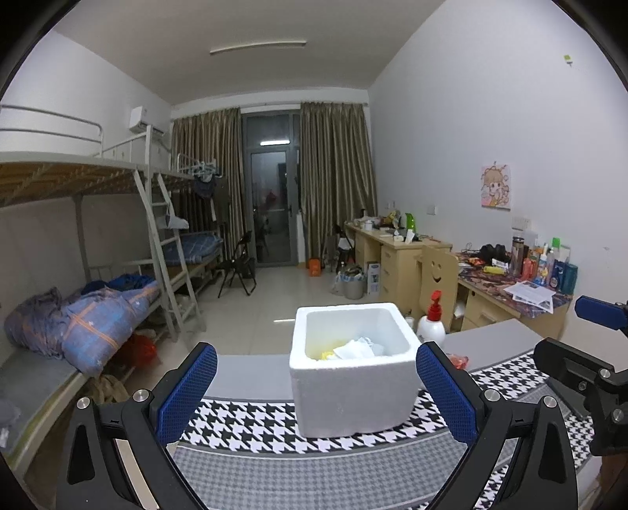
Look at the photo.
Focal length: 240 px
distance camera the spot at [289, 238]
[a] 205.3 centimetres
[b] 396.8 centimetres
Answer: b
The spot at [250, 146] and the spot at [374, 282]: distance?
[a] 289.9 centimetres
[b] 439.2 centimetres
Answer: a
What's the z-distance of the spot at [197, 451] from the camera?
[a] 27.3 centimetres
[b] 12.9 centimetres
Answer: a
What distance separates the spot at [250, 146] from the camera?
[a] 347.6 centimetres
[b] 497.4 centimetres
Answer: a
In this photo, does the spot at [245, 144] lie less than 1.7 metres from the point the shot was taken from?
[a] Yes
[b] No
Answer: b
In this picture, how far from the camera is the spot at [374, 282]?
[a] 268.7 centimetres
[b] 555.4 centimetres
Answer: a
